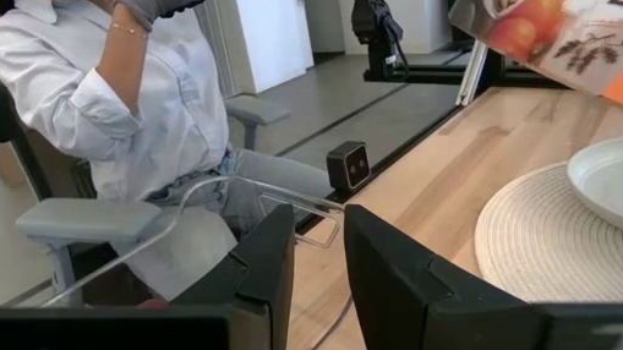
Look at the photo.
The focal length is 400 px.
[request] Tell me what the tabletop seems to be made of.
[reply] The tabletop seems to be made of wood.
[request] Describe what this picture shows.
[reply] A seated person in a light button-up shirt and jeans is beside a wooden table with a round placemat and a white dish, with black gripper fingers in the foreground.
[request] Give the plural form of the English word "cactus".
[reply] The plural of "cactus" is "cacti" or "cactuses".
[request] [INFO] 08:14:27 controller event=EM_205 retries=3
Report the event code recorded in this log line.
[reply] The event code recorded is EM_205.
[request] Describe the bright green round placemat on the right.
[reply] The placemat is cream, not green.
[request] Can you estimate how far the spot at (492, 218) is from the grey chair located at (102, 228)? Answer in centimetres.
[reply] 46.2 centimeters
[request] Figure out whether the white shirt located at (175, 99) or the grey chair located at (102, 228) is nearer the camera.
[reply] The grey chair
